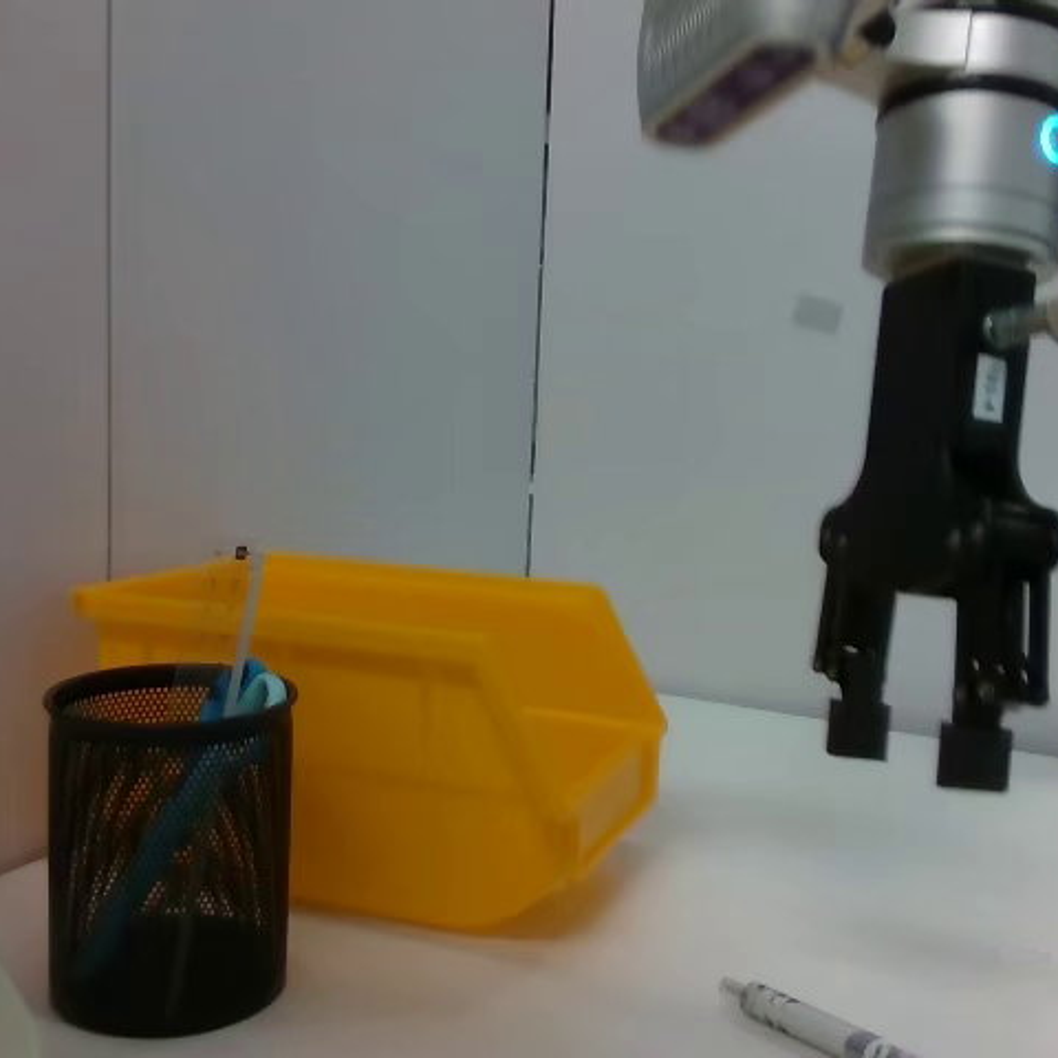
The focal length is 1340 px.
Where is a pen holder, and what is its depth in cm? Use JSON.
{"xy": [168, 884], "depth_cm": 43.5}
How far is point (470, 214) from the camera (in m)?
0.862
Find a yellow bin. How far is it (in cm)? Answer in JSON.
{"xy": [441, 728], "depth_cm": 50.3}
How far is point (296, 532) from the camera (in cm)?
73.0
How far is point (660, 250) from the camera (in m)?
0.910
